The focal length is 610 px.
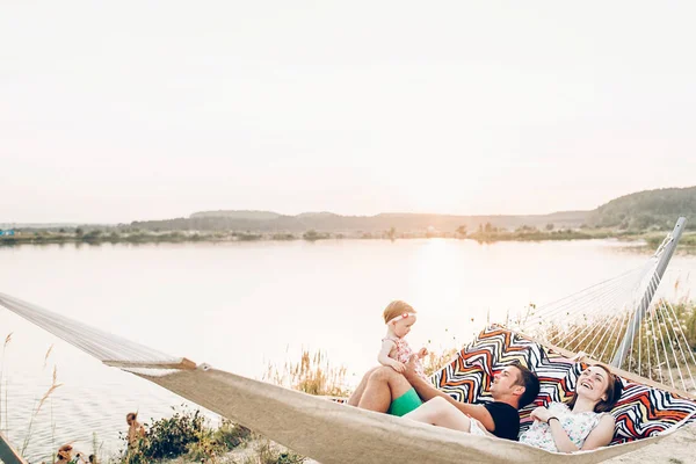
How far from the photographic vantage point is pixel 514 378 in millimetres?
2568

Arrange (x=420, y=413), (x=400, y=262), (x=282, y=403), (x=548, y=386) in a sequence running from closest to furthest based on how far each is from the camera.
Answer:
(x=282, y=403) < (x=420, y=413) < (x=548, y=386) < (x=400, y=262)

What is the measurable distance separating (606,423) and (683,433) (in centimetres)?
155

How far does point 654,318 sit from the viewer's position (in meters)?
5.62

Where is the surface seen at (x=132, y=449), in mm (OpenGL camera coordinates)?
(-1186, -1199, -3367)

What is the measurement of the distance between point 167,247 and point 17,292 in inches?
618

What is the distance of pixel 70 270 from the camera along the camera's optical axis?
17109 millimetres

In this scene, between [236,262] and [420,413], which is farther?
[236,262]

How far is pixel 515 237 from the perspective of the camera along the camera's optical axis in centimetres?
2377

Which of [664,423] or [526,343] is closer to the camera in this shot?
[664,423]

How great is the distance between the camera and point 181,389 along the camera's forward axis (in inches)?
68.5

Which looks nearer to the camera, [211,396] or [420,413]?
[211,396]

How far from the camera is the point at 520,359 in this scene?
298 centimetres

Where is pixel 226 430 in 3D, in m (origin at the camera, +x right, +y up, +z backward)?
(-0.72, -1.18, -3.63)

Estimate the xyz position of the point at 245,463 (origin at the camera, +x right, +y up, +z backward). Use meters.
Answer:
(-0.51, -1.16, -3.06)

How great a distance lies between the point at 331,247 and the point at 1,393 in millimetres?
24026

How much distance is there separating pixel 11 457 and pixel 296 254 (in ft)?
71.8

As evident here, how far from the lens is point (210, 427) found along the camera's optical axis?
12.2 ft

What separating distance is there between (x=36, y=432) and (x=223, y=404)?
108 inches

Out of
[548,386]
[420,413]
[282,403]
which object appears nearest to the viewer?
[282,403]

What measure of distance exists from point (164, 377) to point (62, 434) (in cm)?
258

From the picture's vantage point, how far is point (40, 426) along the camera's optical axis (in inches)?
156

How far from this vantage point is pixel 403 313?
2.47m
